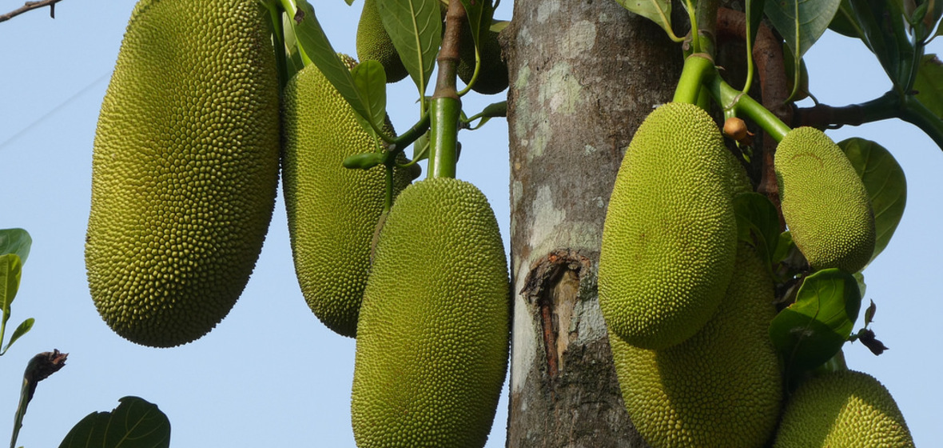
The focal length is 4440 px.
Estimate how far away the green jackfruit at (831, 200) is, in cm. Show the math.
Edges: (794, 128), (852, 274)
Physical size: about 18.1 cm
Size in pixels = sqrt((852 - 794)^2 + (274 - 128)^2) = 157 px
Depth = focal length * physical size / size in pixels = 4440 * 18.1 / 157 = 511.9 cm
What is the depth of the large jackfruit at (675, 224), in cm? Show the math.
Edges: (686, 102), (657, 350)
Physical size: about 28.6 cm
Size in pixels = sqrt((686 - 657)^2 + (350 - 102)^2) = 250 px
Depth = focal length * physical size / size in pixels = 4440 * 28.6 / 250 = 507.9 cm
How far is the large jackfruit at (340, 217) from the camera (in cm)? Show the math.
Edges: (317, 68), (340, 335)
Physical size: about 33.7 cm
Size in pixels = sqrt((340 - 317)^2 + (335 - 68)^2) = 268 px
Depth = focal length * physical size / size in pixels = 4440 * 33.7 / 268 = 558.3 cm
